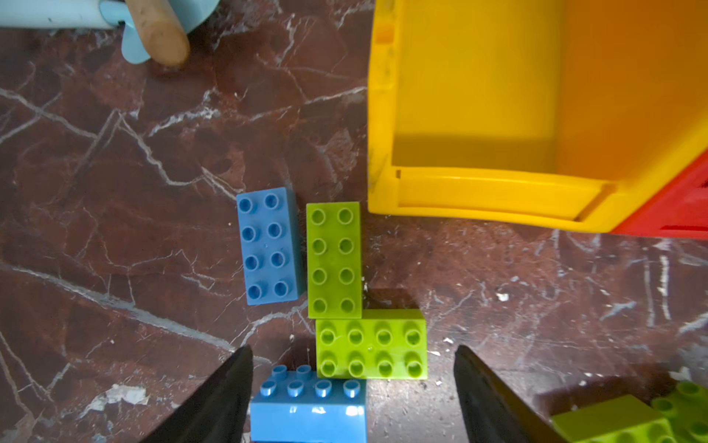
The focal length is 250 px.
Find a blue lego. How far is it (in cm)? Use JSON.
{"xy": [308, 406], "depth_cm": 13.5}
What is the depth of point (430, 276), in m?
0.160
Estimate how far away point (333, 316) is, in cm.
14.5
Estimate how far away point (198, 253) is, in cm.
17.4
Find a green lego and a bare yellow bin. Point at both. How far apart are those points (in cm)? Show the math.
Green lego: pixel (371, 343), depth ~ 14.3 cm
Bare yellow bin: pixel (478, 114), depth ~ 15.8 cm
Gap across the image ~ 14.6 cm
Depth gap = 15.8 - 14.3 = 1.5 cm
Total distance = sqrt(gap across the image**2 + depth gap**2) = sqrt(14.6**2 + 1.5**2) = 14.7 cm
